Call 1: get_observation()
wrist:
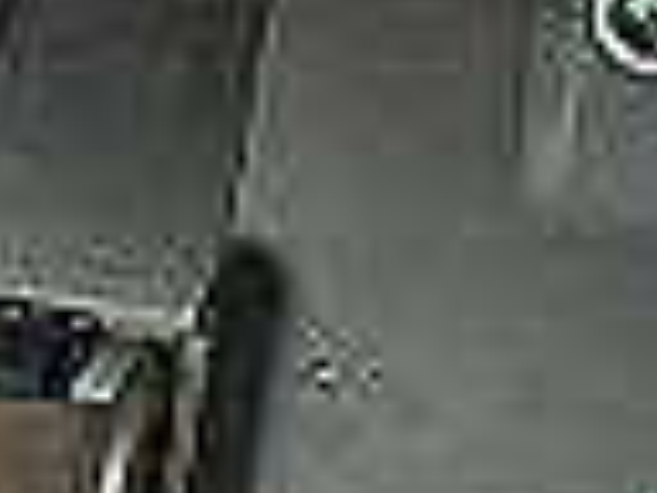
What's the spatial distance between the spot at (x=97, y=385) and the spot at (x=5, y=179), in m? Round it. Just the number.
0.20
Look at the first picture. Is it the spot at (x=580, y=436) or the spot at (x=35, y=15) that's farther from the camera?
spot at (x=35, y=15)
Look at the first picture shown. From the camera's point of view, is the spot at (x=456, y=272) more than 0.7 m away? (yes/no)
no
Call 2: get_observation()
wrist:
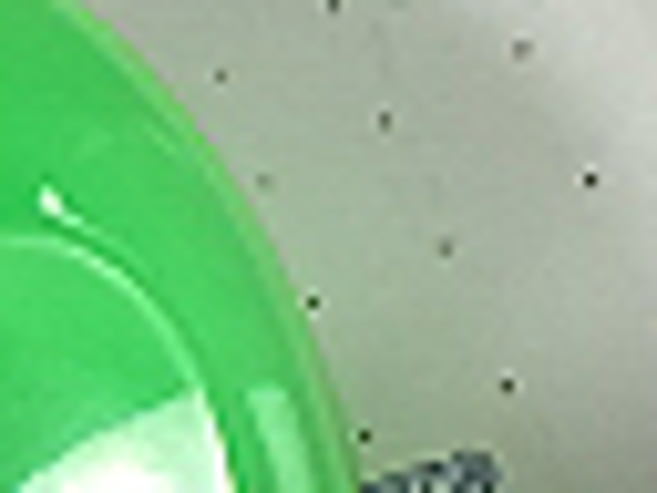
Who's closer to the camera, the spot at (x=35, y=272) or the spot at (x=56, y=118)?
spot at (x=56, y=118)
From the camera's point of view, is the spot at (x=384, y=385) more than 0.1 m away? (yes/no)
yes
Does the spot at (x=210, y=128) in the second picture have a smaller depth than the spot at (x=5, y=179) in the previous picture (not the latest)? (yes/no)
yes
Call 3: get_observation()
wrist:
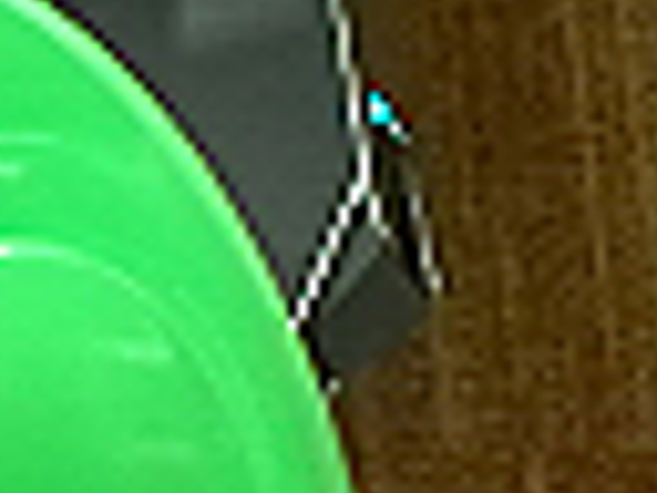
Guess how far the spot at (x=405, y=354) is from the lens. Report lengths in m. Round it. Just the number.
0.81
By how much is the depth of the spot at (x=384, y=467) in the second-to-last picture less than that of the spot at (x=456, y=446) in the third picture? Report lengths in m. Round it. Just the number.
0.64
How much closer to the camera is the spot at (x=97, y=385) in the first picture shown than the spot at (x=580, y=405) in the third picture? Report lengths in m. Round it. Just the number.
0.46
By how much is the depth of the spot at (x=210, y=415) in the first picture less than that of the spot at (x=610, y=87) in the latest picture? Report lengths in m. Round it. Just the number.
0.38
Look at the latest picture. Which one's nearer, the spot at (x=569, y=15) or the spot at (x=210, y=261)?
spot at (x=210, y=261)
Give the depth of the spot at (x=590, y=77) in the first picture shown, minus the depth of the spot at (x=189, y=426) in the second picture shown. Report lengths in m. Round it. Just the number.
0.28
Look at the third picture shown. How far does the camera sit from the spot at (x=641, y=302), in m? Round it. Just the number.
0.77
